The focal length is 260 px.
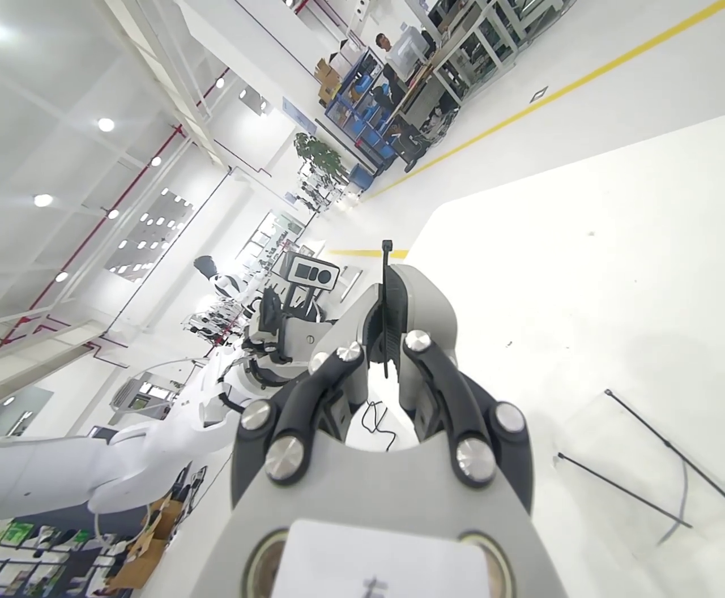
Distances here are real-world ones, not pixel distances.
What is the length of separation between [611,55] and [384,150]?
3.357 meters

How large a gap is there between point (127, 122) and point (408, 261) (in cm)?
674.5

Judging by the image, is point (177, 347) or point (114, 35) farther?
point (177, 347)

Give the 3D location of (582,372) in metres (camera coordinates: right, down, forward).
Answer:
(0.233, 0.109, 0.296)

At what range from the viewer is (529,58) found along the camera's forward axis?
8.505 feet

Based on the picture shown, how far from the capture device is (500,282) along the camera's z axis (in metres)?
0.466

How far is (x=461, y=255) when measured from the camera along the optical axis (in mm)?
600

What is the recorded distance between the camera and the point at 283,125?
6036 millimetres

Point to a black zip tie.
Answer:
(385,319)

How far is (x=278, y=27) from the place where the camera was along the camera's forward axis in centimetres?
365.9

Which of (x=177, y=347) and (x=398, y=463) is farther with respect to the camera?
(x=177, y=347)

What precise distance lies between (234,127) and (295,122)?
2305mm

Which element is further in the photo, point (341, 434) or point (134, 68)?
point (134, 68)

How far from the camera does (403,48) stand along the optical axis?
3400mm

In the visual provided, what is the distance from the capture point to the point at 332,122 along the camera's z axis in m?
4.223

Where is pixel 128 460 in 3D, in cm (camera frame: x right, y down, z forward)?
(-37.9, 26.8, 37.3)

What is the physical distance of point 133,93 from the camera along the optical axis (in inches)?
173.72

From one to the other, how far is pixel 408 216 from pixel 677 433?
281.9 centimetres
